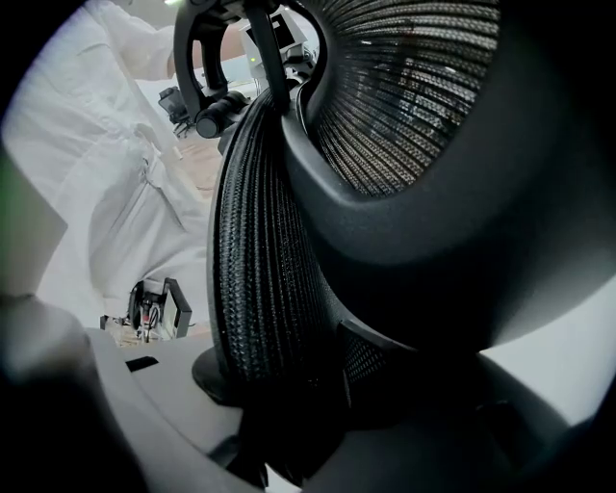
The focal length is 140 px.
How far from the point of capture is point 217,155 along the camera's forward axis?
1714 mm

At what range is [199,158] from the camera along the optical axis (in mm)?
1760
